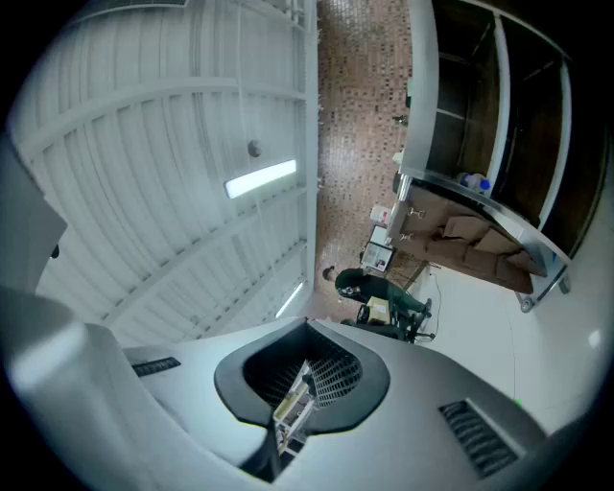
Q: Determine whether the surface at x=386, y=199 is positioned at a distance of less than 200cm from the camera. Answer yes or no.
A: No
Q: How far off is the surface at x=347, y=225 from whoever took this picture?
A: 437cm.
Q: In this picture, how far from the camera is the surface at x=282, y=151?
A: Somewhere near 300cm.
Q: Which is the more distant of the surface at x=341, y=133 and the surface at x=238, y=299?
A: The farther one is the surface at x=238, y=299.
